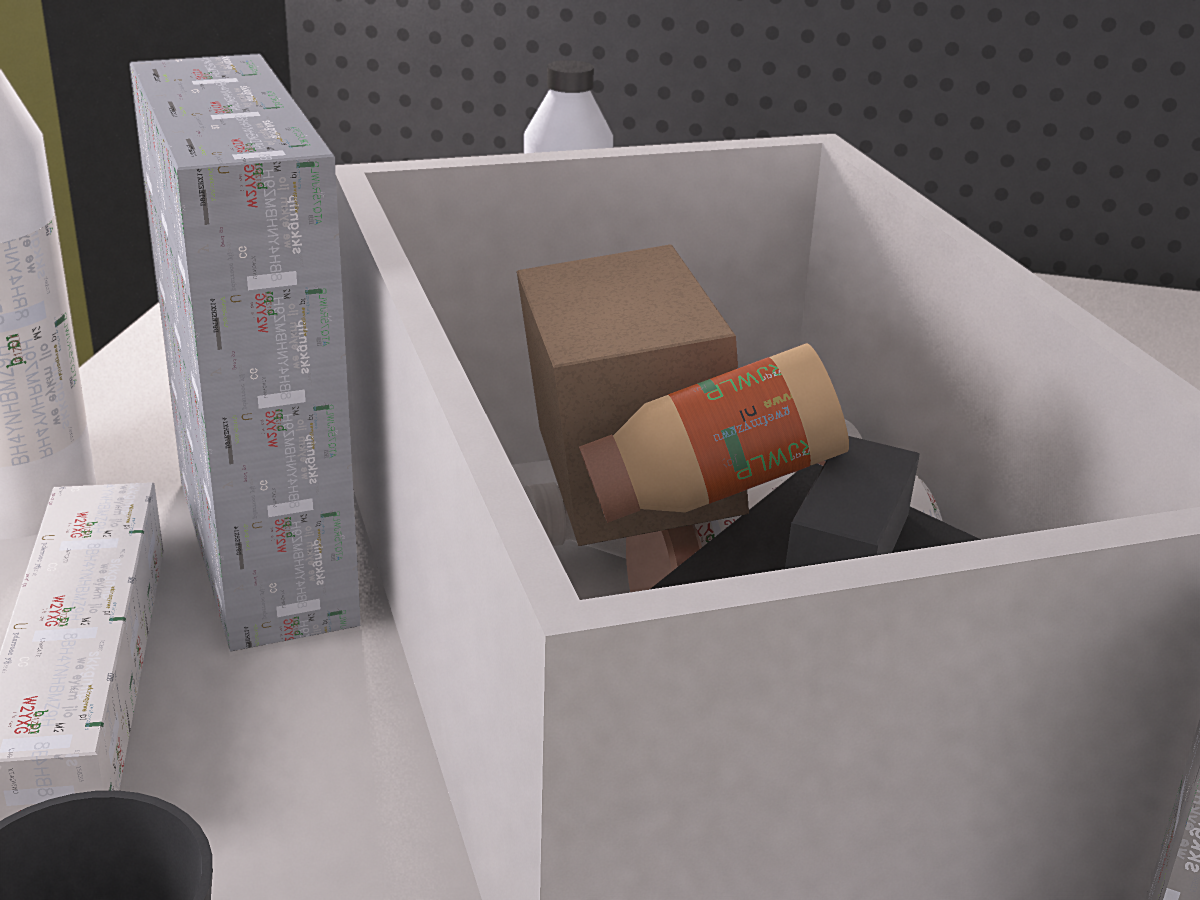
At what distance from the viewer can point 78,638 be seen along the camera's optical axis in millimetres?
583

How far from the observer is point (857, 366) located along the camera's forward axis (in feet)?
2.431

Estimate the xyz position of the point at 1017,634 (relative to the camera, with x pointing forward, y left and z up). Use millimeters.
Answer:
(431, -122, -54)

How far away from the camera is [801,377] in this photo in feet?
1.726

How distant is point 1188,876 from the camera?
0.418 meters

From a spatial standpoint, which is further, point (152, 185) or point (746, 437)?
point (152, 185)

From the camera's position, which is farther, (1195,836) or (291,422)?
(291,422)

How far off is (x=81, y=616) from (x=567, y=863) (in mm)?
271

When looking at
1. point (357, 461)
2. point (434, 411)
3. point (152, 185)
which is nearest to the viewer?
point (434, 411)

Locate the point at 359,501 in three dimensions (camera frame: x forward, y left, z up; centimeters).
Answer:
(74.5, 12.2, -2.6)

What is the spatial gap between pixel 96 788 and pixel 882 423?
1.301 ft

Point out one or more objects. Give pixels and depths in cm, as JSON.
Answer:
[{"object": "box", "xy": [616, 366], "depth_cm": 55.4}]

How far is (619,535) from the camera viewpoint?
587 millimetres

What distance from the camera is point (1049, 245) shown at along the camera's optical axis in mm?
1078

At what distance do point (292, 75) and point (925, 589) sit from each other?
86.9 centimetres

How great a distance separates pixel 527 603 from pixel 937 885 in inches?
7.18

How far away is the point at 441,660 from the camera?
549 millimetres

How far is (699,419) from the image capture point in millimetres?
524
